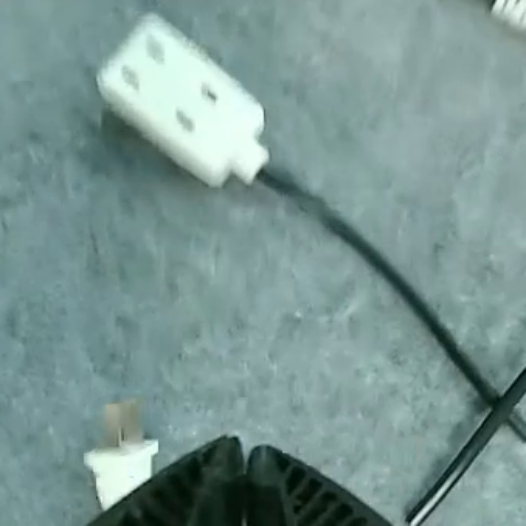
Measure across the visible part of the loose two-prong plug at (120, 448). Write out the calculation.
Real span ≈ 2.0 cm
Edges: (88, 466), (145, 435)
Span in pixels = √((145 − 88)² + (466 − 435)²) = 65 px
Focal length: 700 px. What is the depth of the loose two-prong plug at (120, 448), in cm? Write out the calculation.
Depth = focal length × real span / span in pixels = 700 × 2.0 / 65 = 21.5 cm
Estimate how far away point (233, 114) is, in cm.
22.1
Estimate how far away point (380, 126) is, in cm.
24.4
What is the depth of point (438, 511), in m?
0.23
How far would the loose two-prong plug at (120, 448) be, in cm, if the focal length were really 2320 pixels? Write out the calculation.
Depth = focal length × real span / span in pixels = 2320 × 2.0 / 65 = 71.4 cm
